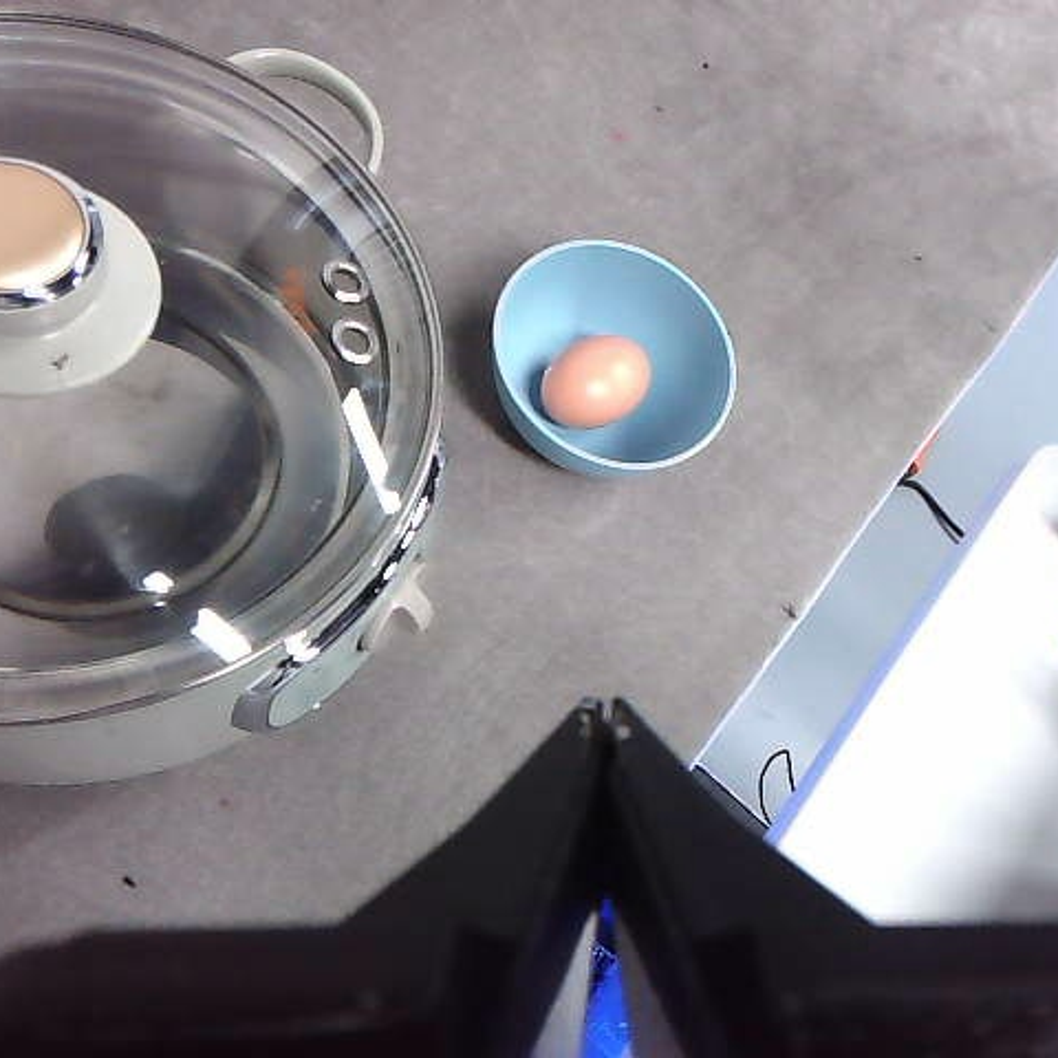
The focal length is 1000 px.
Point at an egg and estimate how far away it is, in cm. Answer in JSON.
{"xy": [598, 378], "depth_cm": 47.8}
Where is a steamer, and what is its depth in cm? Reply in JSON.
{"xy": [146, 739], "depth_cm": 32.5}
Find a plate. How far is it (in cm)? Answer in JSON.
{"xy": [686, 331], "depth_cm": 49.9}
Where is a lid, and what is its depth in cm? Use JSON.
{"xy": [254, 439], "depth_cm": 39.6}
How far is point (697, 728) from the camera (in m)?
0.475
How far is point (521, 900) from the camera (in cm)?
8.3
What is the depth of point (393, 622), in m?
0.376
